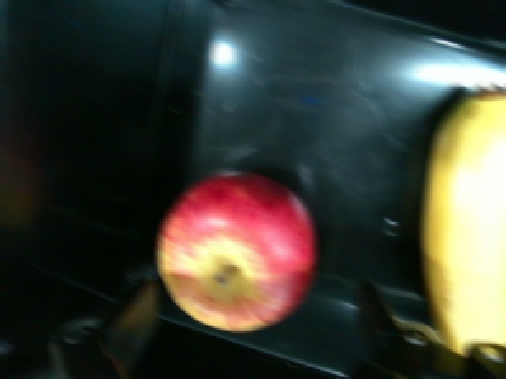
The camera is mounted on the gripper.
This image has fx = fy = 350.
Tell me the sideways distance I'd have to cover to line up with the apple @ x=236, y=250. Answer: left 7mm
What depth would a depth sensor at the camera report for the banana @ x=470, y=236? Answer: 158mm
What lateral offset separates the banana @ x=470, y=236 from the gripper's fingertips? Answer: right 99mm
